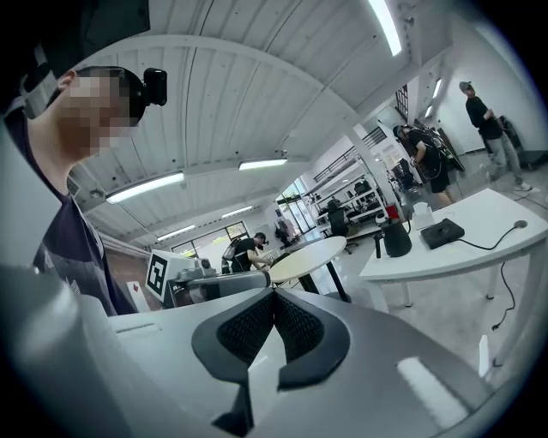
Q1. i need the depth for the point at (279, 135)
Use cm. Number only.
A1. 238

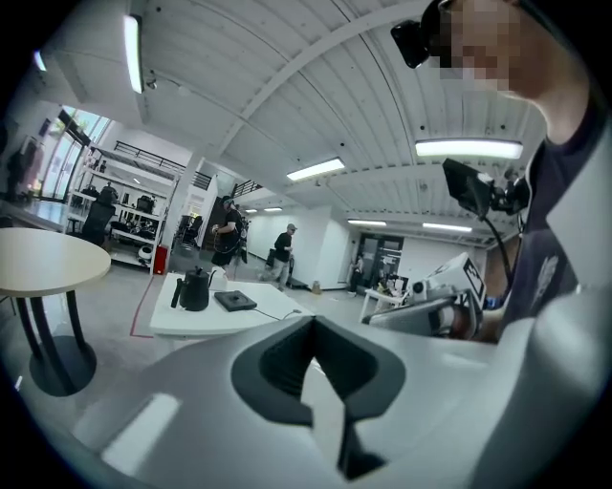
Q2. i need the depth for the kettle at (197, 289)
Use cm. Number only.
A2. 48

